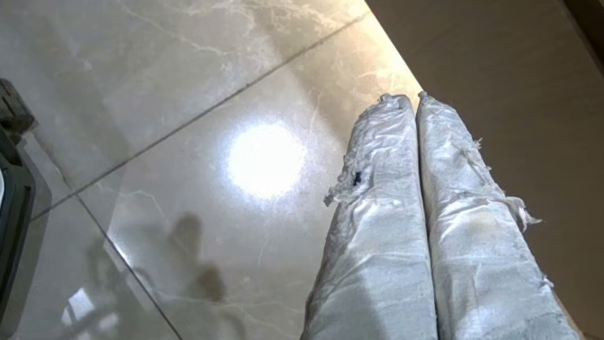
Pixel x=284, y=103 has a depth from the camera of 784 mm.
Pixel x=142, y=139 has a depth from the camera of 751 mm.
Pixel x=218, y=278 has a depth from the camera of 763 mm.
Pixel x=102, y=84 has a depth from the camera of 742 mm.
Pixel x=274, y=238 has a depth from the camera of 778 mm.
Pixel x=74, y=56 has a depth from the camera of 735 mm.
